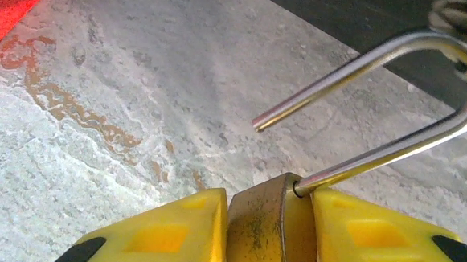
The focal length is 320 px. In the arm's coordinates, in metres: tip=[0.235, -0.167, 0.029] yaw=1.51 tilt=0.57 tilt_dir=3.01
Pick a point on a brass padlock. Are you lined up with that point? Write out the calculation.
Brass padlock: at (272, 231)
Spot straight below the gripper: (261, 204)
Error right in the image ~ 0.002 m
Error up in the image ~ -0.002 m
Image right, in the arm's axes = (cos(yaw), sin(yaw)) = (cos(1.51), sin(1.51)) = (0.061, 0.998)
Image up, in the arm's axes = (-sin(yaw), cos(yaw)) = (-0.998, 0.061)
Move = error right * image right + error up * image up = 0.002 * (0.061, 0.998) + (-0.002) * (-0.998, 0.061) = (0.002, 0.002) m
Target = tip + move = (0.235, -0.167) + (0.002, 0.002) = (0.237, -0.165) m
Length of the move = sqrt(0.002**2 + 0.002**2) = 0.003 m
Lined up (within 0.02 m)? 0.003 < 0.02, so yes
